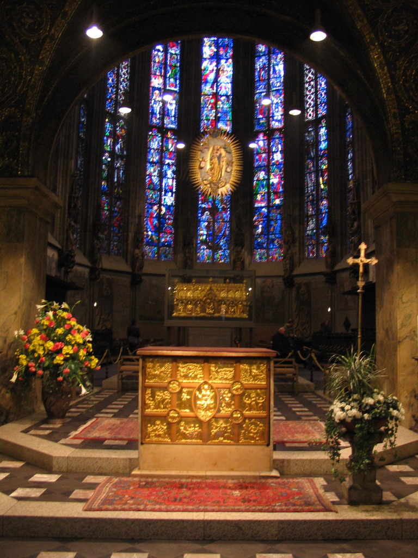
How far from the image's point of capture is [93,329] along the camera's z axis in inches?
762

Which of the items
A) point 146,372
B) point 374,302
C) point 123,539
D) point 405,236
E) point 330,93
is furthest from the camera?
point 330,93

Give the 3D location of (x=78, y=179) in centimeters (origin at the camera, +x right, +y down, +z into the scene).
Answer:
(-488, -372, 1972)

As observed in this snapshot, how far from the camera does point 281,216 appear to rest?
76.2 feet

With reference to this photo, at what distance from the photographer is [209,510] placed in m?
4.37

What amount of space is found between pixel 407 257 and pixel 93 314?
14.4 m

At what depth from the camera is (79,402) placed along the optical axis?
9.66m

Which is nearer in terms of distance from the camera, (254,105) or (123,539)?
(123,539)

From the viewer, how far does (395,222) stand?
325 inches

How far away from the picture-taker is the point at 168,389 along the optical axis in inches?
215

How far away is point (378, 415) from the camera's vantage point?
4527 mm

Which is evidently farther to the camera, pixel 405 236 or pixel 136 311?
pixel 136 311

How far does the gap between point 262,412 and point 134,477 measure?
1446 millimetres

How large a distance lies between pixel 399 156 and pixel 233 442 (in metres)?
5.56

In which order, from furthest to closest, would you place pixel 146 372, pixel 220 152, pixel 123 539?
pixel 220 152 > pixel 146 372 > pixel 123 539

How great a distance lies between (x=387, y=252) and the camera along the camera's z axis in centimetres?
860

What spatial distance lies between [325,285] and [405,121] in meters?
12.9

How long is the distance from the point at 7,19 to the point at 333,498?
8.06m

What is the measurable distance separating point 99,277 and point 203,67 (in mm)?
11394

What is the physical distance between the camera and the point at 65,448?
591cm

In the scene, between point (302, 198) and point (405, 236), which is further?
point (302, 198)

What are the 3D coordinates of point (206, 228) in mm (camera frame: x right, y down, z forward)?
(-111, -2313, 23938)

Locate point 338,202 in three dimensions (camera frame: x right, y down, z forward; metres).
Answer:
(5.13, -3.04, 20.92)
